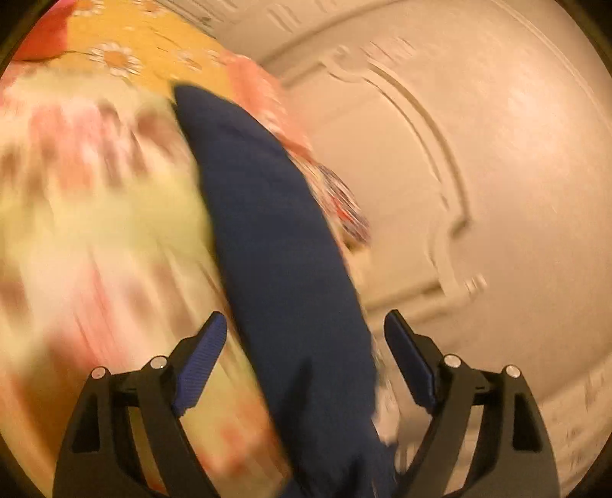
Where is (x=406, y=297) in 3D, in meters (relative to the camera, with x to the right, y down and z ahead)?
(0.427, 0.191, 0.925)

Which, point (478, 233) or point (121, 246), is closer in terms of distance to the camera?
point (121, 246)

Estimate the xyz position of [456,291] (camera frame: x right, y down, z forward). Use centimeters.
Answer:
(61.5, 15.6, 80.9)

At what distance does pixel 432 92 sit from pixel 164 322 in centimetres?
136.7

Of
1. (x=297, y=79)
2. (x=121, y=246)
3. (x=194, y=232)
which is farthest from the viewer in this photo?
(x=297, y=79)

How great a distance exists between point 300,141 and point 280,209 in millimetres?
904

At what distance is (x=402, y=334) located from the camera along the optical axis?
0.087 metres

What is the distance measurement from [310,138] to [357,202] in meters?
0.436

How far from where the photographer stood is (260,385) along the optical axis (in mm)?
122

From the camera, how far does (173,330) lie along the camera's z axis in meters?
0.091

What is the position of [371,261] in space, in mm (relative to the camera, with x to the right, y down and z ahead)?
(291, 38, 1000)

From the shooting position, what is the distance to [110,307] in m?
0.069

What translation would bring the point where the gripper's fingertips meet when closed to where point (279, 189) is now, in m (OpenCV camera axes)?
(-0.020, -0.084, 0.051)

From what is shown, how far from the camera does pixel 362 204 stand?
102.6cm

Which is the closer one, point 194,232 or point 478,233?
point 194,232

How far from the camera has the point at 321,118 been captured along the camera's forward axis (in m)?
1.116

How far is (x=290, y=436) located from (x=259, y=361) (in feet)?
0.184

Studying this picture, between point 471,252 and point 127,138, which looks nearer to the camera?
point 127,138

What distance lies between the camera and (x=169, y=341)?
0.286 feet

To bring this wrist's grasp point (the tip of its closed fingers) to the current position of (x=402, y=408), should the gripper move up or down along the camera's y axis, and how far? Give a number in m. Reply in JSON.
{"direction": "down", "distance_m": 0.745}

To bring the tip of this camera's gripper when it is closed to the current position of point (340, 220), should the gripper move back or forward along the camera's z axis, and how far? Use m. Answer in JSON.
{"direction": "forward", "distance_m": 0.566}

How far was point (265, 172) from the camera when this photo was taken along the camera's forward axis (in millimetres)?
176

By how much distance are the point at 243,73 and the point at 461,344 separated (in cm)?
150.0

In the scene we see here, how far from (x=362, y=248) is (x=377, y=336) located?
1.335 feet

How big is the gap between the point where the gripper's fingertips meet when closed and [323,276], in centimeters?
5.5

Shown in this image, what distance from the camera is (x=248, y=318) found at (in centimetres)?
13.1

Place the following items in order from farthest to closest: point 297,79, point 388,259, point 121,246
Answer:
point 297,79
point 388,259
point 121,246
